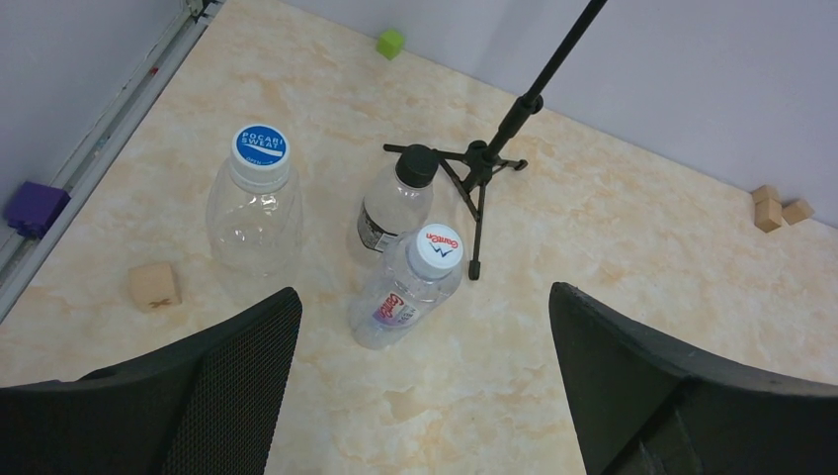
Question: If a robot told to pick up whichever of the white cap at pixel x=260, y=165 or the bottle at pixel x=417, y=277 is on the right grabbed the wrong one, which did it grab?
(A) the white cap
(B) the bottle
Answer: A

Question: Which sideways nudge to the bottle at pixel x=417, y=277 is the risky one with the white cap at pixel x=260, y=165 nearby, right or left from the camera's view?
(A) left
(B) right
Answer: A

